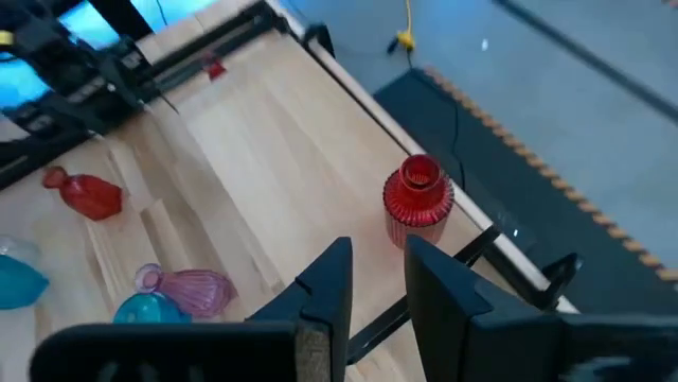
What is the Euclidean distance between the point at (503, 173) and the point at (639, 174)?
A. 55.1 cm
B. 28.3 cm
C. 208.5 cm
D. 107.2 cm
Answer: A. 55.1 cm
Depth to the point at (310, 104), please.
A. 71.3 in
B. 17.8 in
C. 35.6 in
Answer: B. 17.8 in
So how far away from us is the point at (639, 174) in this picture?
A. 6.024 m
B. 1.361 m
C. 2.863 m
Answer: B. 1.361 m
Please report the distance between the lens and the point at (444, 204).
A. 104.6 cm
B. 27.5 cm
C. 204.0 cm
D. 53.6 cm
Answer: B. 27.5 cm
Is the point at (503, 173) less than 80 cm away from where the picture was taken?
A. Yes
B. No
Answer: B. No
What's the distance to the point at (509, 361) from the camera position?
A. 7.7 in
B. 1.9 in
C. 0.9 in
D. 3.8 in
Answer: B. 1.9 in
